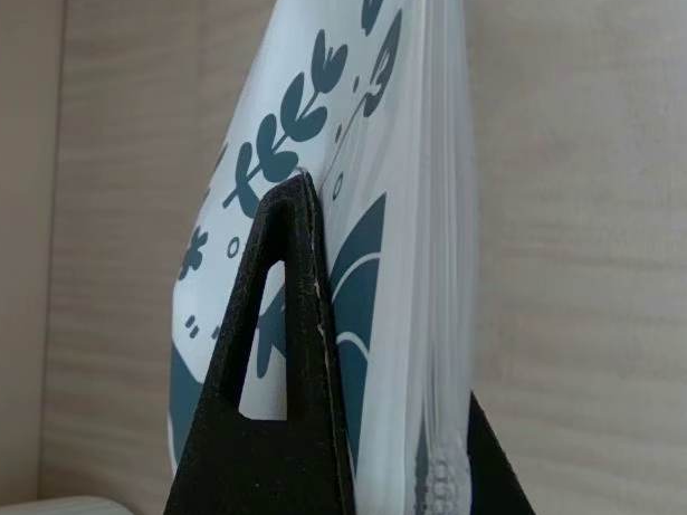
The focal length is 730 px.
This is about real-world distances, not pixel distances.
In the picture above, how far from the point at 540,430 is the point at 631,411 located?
0.094 ft

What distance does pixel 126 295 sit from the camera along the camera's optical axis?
13.69 inches

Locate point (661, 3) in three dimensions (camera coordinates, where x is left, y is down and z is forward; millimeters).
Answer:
(-105, -85, 250)

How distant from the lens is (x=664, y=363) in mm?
235

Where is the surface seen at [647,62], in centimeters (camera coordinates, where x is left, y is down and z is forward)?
(-9.9, -6.5, 24.9)

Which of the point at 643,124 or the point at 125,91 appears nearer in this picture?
the point at 643,124

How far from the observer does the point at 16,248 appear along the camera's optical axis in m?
0.359

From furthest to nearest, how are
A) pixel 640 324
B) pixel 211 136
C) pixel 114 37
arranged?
pixel 114 37 > pixel 211 136 > pixel 640 324

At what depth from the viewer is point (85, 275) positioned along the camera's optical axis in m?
0.363

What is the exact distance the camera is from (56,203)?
0.382m

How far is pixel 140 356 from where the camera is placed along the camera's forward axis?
0.338 metres

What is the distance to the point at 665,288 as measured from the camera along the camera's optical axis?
0.238 m

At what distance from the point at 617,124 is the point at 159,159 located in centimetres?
20.8

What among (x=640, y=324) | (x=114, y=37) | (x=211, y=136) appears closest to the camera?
(x=640, y=324)

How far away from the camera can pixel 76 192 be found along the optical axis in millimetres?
376

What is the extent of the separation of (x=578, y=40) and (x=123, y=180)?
22.2 centimetres

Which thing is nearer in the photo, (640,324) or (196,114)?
(640,324)

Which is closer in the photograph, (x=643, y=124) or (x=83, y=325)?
(x=643, y=124)

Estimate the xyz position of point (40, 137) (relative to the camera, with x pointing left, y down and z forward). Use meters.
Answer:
(0.166, -0.066, 0.378)

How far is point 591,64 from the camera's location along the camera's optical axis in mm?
258

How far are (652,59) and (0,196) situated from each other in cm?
29.8

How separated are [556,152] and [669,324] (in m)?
0.067

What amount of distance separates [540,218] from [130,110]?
0.713ft
